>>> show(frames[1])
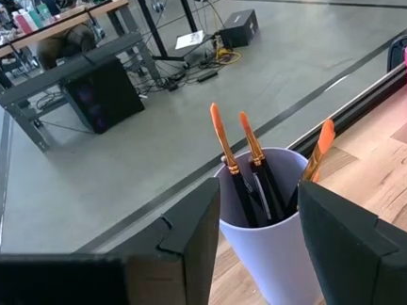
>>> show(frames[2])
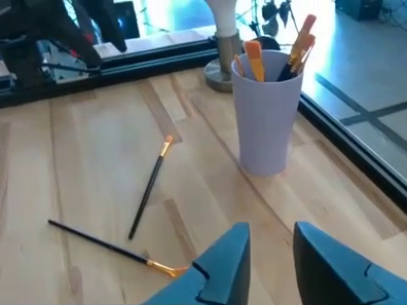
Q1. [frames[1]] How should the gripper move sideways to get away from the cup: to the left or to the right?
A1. left

